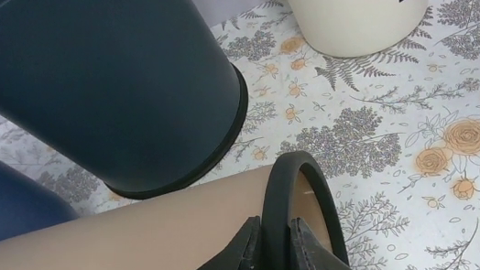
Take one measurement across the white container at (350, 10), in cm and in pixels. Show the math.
Physical span: about 15.2 cm
Edge pixels: (292, 8), (426, 8)
Apparent span = 426 - 292 = 134 px
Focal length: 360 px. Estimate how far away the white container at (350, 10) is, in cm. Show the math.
Depth = focal length * physical span / apparent span = 360 * 15.2 / 134 = 40.8 cm
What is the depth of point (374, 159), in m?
0.361
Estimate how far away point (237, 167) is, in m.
0.415
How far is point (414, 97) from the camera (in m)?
0.378
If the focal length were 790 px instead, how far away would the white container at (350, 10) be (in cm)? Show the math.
Depth = focal length * physical span / apparent span = 790 * 15.2 / 134 = 89.6 cm
